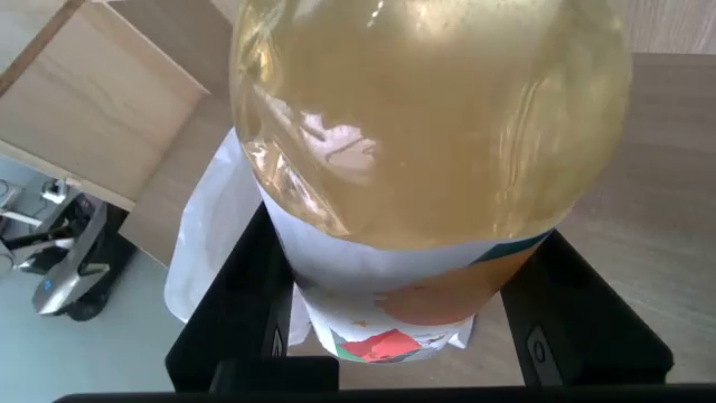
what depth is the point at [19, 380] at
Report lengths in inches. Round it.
66
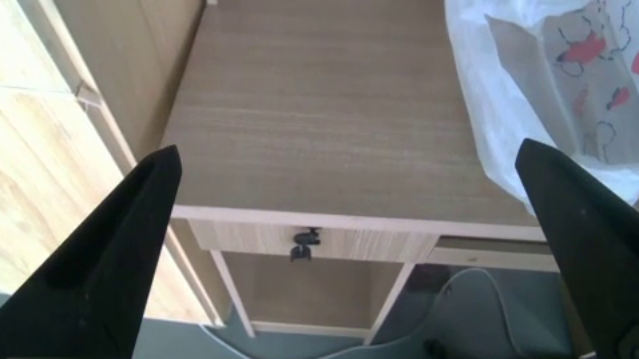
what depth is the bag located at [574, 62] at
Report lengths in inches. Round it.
21
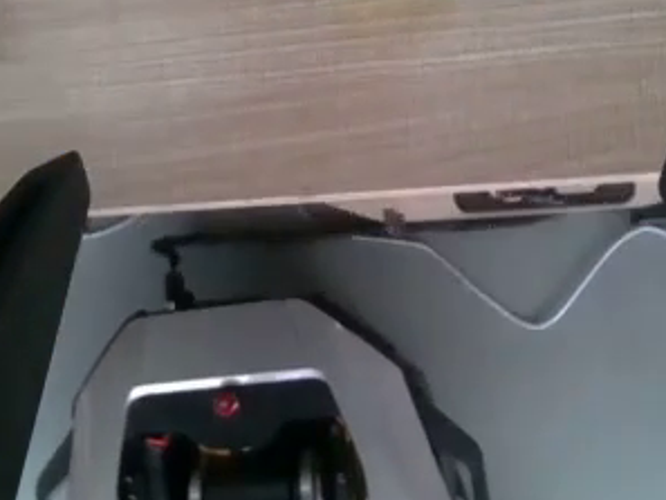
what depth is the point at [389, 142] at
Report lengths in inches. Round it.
15
